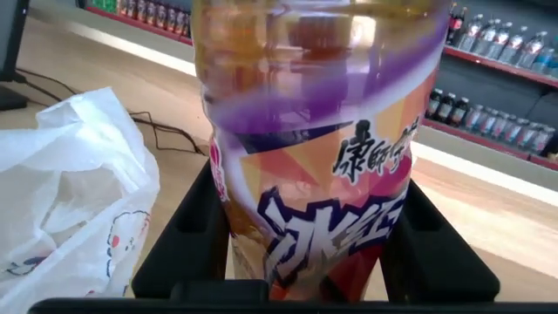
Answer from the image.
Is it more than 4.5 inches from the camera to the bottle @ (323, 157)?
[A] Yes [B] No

[B]

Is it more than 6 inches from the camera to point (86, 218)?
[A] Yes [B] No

[A]

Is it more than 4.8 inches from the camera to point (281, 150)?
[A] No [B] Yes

[A]

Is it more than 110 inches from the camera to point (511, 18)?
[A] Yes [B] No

[B]

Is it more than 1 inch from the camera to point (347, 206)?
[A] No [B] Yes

[B]

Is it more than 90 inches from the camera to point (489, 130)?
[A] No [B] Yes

[A]

